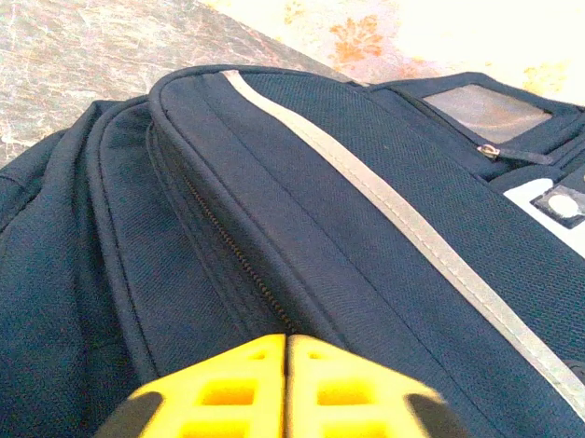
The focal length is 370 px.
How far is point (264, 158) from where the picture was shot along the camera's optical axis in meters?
0.138

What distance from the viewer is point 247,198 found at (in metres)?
0.118

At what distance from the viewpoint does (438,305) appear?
0.118m

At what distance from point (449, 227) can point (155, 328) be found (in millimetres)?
115

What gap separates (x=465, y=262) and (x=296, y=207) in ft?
0.219

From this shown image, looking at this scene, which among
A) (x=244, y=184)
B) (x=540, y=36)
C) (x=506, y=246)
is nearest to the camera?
(x=244, y=184)

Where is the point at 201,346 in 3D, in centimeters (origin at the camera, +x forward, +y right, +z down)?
(11.2, -2.8, 3.9)

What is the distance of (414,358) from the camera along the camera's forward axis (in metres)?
0.101

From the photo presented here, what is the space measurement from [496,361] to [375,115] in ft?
0.421

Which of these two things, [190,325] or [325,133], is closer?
[190,325]

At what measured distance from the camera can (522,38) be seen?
1.229 ft

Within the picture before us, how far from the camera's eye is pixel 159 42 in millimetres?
283

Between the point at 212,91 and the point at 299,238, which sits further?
the point at 212,91

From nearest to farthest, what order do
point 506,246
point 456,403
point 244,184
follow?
point 456,403 < point 244,184 < point 506,246

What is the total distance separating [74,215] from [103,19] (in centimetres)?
19.4

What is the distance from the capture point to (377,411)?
0.193ft

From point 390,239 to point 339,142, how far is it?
0.057 metres

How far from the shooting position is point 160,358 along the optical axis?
0.107 m

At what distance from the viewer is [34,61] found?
0.221 meters

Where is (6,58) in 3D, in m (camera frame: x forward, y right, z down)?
(0.213, -0.169, -0.095)

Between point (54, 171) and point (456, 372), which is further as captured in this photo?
point (54, 171)

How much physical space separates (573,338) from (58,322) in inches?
6.86

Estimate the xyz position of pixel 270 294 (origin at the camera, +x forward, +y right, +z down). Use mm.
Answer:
(111, -7, 23)
